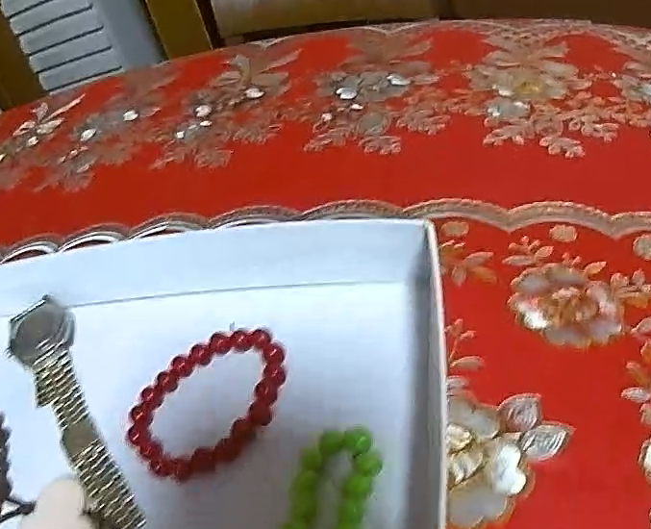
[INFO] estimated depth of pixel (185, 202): 13.4 in
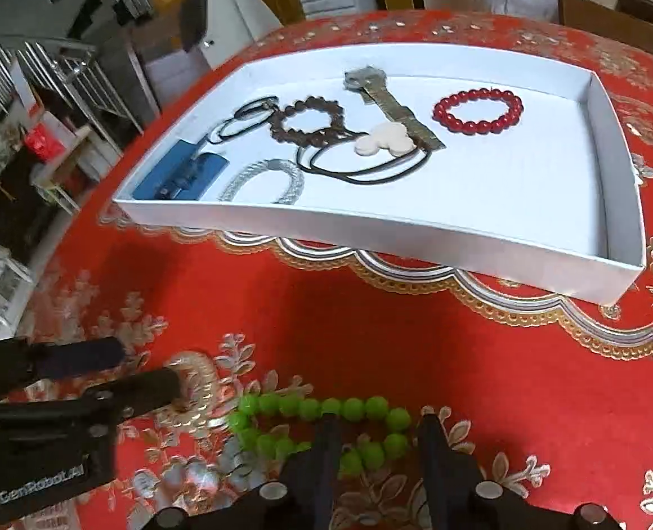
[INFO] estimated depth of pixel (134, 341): 7.6 in
